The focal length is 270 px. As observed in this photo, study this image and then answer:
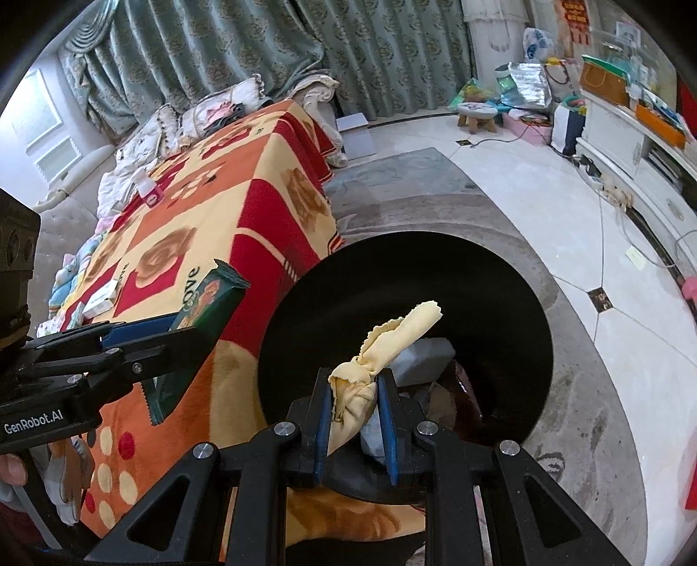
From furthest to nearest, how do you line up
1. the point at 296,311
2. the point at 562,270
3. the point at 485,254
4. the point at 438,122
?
the point at 438,122 > the point at 562,270 > the point at 296,311 > the point at 485,254

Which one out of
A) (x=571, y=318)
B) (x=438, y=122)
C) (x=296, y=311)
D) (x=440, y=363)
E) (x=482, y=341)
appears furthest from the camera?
(x=438, y=122)

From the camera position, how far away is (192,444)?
145 mm

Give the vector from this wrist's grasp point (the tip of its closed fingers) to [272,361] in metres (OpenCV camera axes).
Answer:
(-0.059, 0.002, 0.063)

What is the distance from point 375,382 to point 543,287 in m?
0.77

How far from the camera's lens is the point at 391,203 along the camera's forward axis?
1001 millimetres

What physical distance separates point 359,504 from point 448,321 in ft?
0.68

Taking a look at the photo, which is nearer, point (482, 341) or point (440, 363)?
point (482, 341)

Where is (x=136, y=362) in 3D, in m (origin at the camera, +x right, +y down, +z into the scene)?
(-0.090, 0.022, 0.085)

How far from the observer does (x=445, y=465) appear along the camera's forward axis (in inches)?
2.38

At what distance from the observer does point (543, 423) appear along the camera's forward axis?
0.46m

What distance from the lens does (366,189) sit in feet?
3.62

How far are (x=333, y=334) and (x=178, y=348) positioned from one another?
0.543ft

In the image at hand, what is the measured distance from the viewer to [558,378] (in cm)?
50.3

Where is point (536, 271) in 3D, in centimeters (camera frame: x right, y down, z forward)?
(56.8, -11.6, 67.6)

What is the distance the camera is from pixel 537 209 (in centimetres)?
81.1

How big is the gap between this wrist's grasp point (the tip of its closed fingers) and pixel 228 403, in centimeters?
10.0

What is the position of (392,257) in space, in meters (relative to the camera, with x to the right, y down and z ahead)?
(0.037, -0.046, 0.232)

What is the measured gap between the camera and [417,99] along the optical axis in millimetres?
1594

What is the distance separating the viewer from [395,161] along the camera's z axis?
120.5 cm

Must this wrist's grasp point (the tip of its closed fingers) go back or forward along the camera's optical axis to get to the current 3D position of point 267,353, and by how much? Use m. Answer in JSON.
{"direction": "forward", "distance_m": 0.061}

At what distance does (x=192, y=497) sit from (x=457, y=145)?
161.5 centimetres

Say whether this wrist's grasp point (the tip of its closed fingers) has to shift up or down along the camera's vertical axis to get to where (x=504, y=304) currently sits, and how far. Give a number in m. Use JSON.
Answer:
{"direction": "up", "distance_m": 0.041}

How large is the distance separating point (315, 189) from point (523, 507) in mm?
662

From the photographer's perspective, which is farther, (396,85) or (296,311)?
(396,85)

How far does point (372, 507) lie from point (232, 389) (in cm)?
18.1

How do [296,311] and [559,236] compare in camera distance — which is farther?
[559,236]
